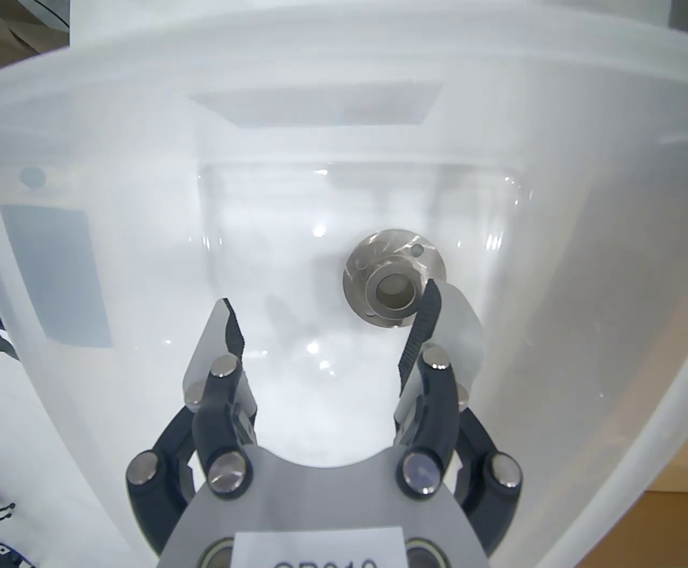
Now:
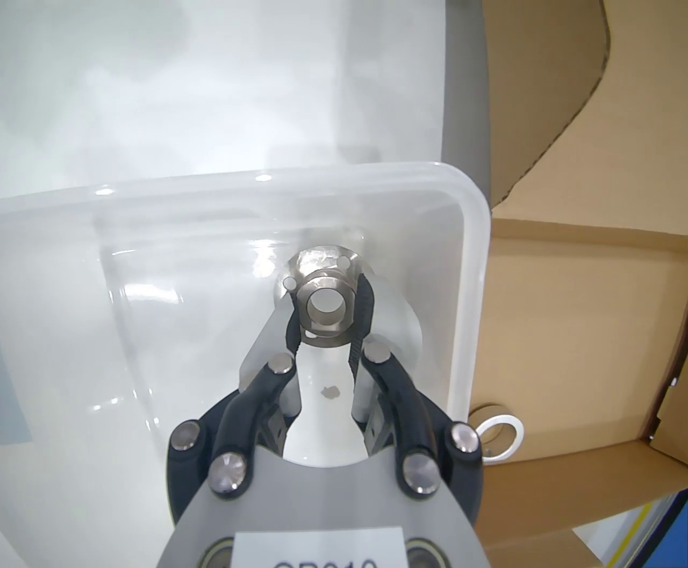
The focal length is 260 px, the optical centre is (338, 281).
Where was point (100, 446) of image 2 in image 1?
[172, 372]
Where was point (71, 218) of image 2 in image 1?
[171, 127]
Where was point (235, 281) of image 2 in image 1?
[339, 225]
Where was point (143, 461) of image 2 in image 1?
hidden
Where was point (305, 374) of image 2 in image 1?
[395, 346]
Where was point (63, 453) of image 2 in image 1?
[136, 371]
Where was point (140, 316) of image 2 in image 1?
[231, 248]
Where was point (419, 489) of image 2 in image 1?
on the gripper
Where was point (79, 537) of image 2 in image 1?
[136, 451]
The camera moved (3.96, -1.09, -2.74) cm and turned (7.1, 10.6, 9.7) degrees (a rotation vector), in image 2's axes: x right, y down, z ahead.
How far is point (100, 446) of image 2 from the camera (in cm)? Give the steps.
In image 1: (172, 372)
Lens distortion: too large to triangulate
Depth by eye ≈ 19.7 cm
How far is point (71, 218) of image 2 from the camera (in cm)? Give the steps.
In image 1: (171, 127)
Lens distortion: too large to triangulate
Depth by eye ≈ 15.8 cm
